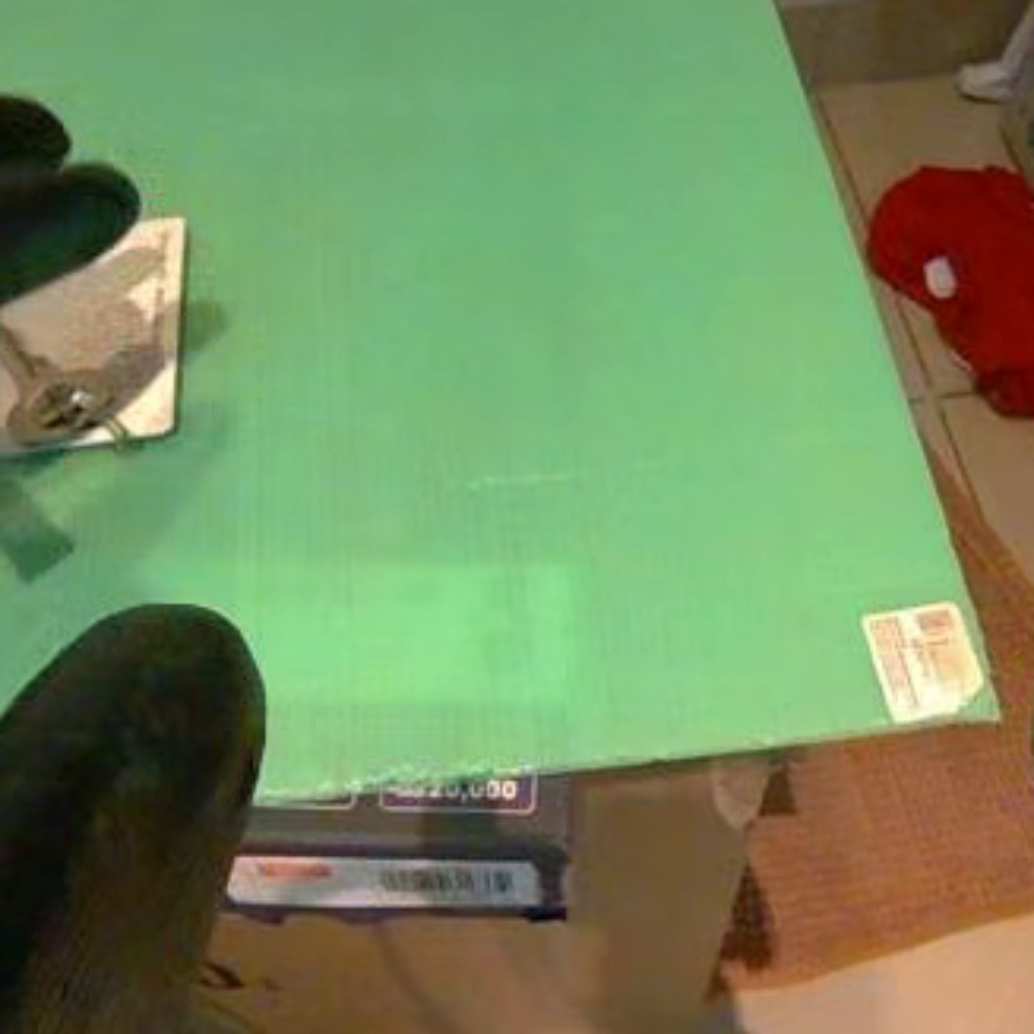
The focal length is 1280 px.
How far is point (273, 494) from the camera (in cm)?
32.0
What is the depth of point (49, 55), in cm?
41.3
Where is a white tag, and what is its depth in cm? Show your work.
Position in the image: (931, 675)
Opposite edges: (909, 612), (944, 717)
Size in the image = √((944 − 909)² + (717 − 612)²) = 111 px
True size ≈ 2.6 cm
Distance from the camera = focal length × true size ÷ size in the image = 1280 × 2.6 ÷ 111 = 30.0 cm
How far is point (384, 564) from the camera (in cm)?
30.9
